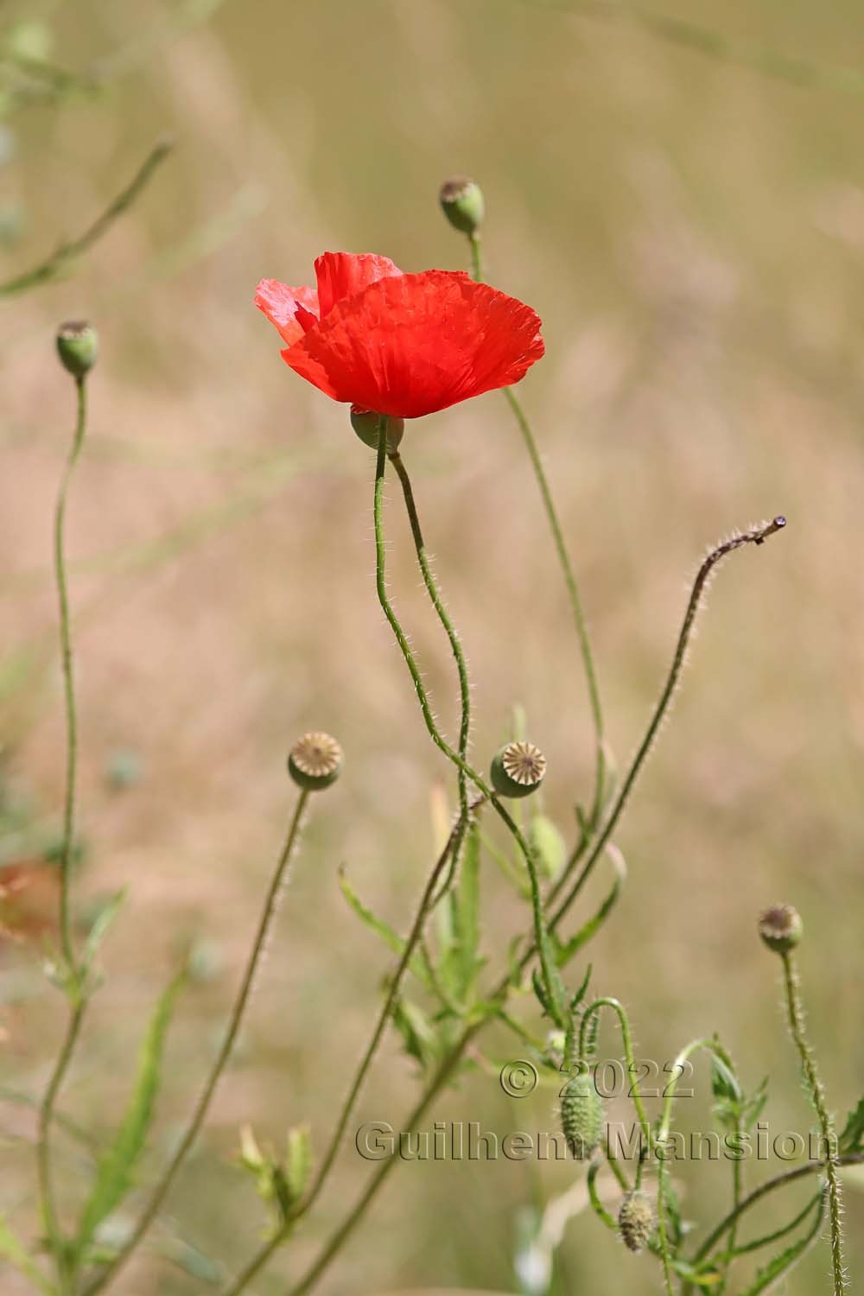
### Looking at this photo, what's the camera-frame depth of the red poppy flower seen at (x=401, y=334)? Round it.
38 cm

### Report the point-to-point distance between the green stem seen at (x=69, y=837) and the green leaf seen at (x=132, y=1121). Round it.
10 cm

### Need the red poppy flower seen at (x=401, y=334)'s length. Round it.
5 cm

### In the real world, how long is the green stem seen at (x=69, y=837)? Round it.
19 cm

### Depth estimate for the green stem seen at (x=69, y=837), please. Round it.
42 cm

